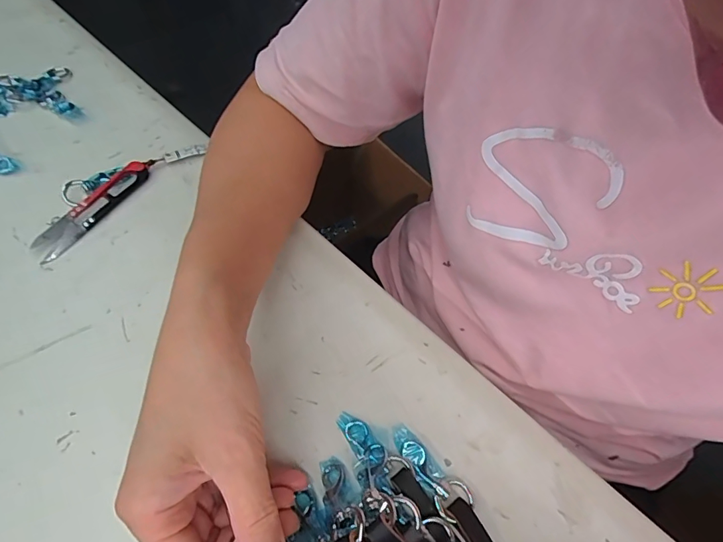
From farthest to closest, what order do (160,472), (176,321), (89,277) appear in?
(89,277) → (176,321) → (160,472)

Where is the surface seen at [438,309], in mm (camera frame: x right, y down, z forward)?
(69, 35, 393)

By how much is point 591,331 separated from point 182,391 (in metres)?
0.237

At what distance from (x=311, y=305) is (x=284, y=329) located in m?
0.026

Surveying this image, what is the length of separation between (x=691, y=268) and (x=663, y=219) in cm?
3.3

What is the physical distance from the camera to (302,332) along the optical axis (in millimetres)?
304

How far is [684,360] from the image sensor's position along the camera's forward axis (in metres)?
0.234

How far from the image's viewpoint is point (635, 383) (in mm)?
258

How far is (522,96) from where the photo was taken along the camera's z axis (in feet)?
0.746

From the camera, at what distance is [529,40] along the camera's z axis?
216 mm

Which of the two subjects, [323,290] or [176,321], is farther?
[323,290]

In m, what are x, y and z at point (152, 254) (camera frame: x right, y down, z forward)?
(-0.159, -0.012, 0.335)

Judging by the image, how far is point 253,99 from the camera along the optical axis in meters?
0.326

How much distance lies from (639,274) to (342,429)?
192 mm

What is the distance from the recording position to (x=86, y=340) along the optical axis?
0.986ft

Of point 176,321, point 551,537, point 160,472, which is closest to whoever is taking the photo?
point 160,472

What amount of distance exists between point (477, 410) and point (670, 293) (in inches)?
4.98

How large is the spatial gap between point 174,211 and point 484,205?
0.243 meters

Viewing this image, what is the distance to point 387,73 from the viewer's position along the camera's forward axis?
27.8cm

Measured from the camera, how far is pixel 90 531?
24.5cm

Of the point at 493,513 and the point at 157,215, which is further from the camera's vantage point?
the point at 157,215

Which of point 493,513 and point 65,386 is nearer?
point 493,513

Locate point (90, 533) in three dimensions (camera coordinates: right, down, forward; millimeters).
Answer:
(-151, 146, 244)
